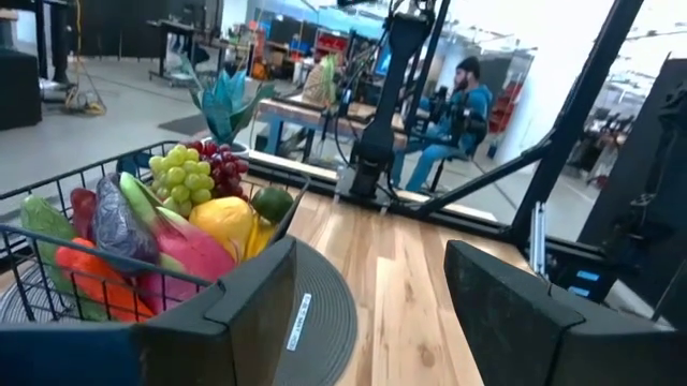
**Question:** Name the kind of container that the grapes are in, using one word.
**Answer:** Basket

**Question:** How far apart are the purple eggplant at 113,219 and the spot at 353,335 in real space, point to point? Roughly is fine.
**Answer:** Just about 27 cm.

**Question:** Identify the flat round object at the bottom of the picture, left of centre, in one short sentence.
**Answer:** It is a dark grey round placemat with a small white label on it.

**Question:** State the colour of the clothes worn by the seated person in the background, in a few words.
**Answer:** Blue or teal

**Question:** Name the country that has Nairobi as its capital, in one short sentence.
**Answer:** Nairobi is the capital of Kenya.

